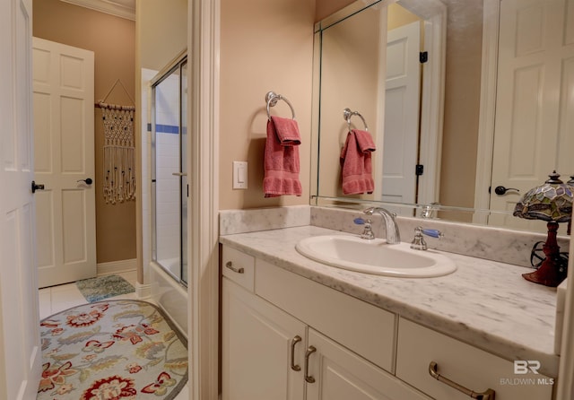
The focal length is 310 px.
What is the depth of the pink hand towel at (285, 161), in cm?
129.6
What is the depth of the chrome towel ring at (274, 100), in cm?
136.5
